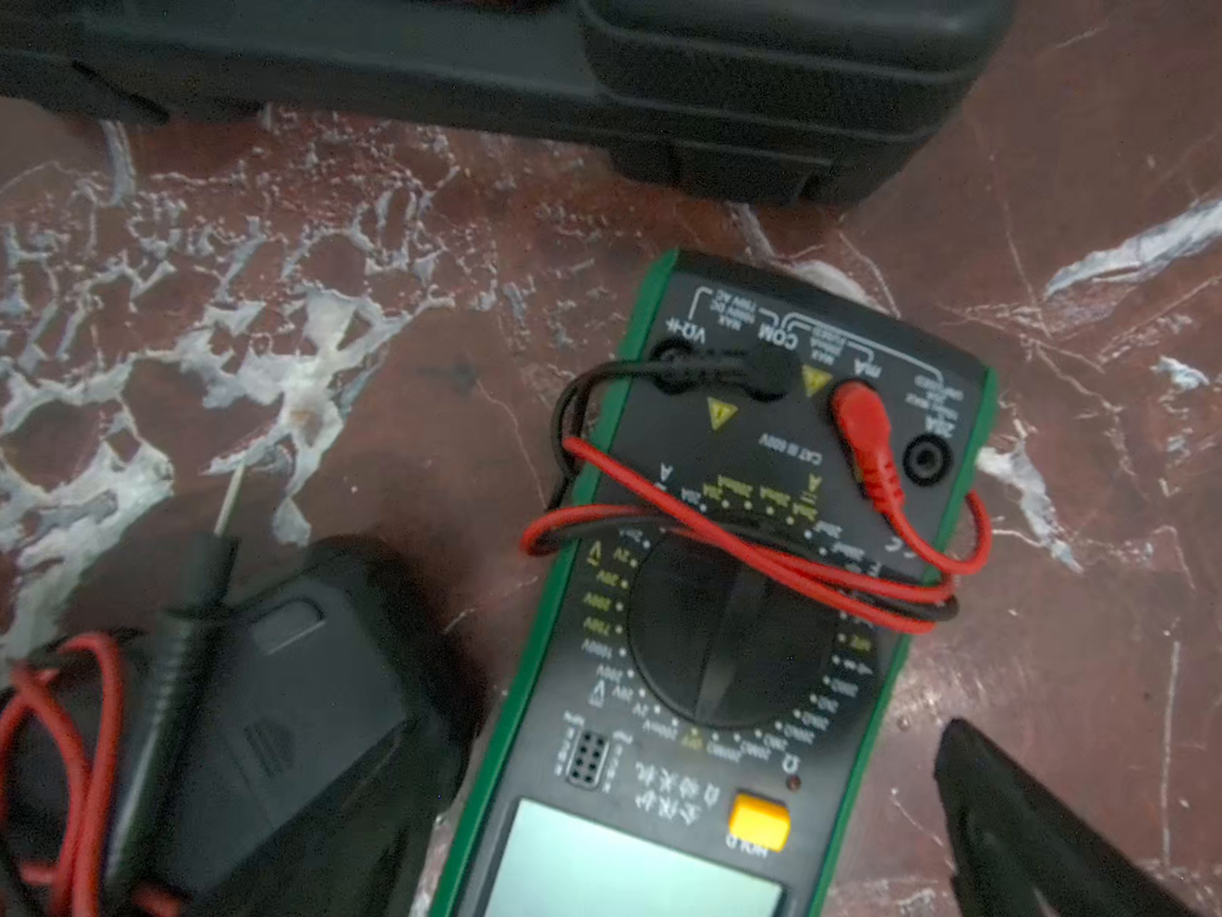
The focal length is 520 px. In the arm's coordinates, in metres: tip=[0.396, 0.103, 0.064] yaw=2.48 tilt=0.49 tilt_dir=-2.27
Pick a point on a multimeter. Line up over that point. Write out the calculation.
Multimeter: at (666, 788)
Spot straight below the gripper: (683, 702)
Offset right in the image: about -0.004 m
Offset up in the image: about -0.019 m
Image right, in the arm's axes = (cos(yaw), sin(yaw)) = (cos(2.48), sin(2.48)) = (-0.789, 0.614)
Image up, in the arm's axes = (-sin(yaw), cos(yaw)) = (-0.614, -0.789)
Move = offset right * image right + offset up * image up = -0.004 * (-0.789, 0.614) + (-0.019) * (-0.614, -0.789) = (0.015, 0.013) m
Target = tip + move = (0.396, 0.103) + (0.015, 0.013) = (0.411, 0.116) m
Distance to move = sqrt(0.015^2 + 0.013^2) = 0.01985 m
Lined up already (within 0.02 m)? 0.01985 < 0.02, so yes
